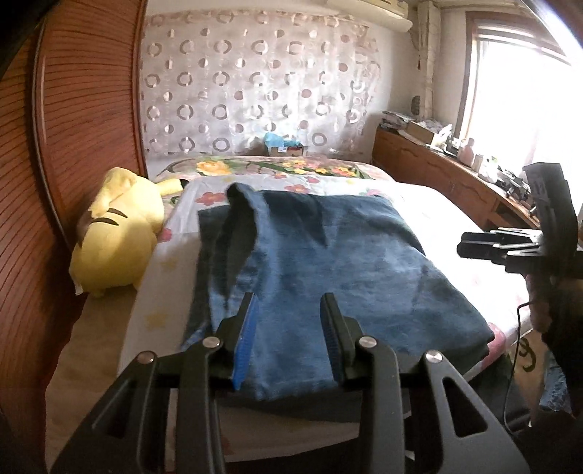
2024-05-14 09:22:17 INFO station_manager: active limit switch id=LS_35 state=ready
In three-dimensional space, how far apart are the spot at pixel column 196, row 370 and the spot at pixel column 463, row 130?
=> 230 cm.
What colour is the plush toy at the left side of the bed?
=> The plush toy is yellow.
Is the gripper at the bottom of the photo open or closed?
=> The gripper is open.
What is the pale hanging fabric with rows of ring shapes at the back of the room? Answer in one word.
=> Curtain
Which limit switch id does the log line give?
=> LS_35
